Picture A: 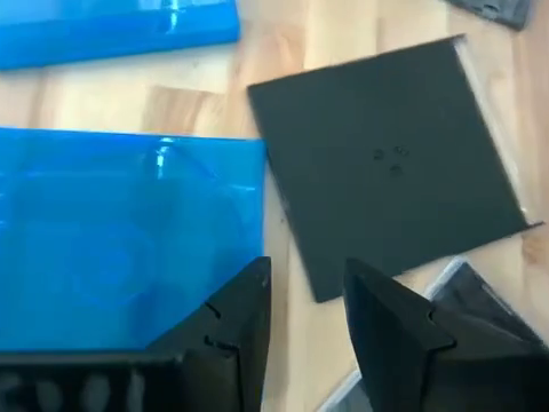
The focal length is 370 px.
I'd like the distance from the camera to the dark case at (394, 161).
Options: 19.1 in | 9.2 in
9.2 in
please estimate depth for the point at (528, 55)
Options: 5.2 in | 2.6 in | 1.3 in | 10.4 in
10.4 in
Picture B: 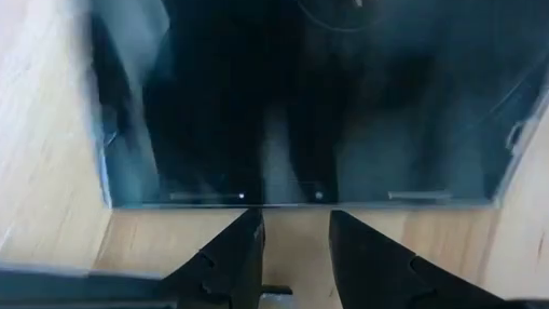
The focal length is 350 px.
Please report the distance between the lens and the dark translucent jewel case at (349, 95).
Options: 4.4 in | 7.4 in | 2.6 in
4.4 in
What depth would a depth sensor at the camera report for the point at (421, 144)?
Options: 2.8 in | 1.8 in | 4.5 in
4.5 in
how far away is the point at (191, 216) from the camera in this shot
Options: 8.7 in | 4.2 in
4.2 in
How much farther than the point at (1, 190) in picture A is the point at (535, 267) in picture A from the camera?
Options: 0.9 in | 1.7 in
1.7 in
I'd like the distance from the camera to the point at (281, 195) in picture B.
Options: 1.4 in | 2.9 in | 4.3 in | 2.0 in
4.3 in
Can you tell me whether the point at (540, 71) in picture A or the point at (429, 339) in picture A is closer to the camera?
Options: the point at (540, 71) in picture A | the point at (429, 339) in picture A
the point at (429, 339) in picture A
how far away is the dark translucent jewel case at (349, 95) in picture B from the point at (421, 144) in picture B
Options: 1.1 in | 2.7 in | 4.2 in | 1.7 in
1.1 in
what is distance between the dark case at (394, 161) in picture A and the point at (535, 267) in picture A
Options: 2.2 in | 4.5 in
4.5 in
